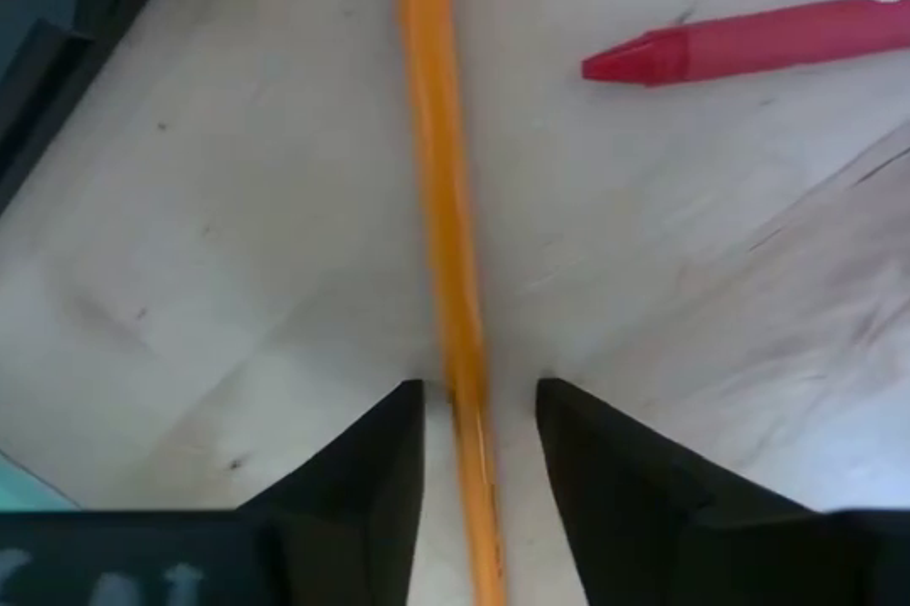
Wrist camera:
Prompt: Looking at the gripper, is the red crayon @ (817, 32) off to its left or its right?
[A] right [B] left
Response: A

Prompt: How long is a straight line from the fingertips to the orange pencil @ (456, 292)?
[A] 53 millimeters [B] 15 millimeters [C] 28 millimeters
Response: C

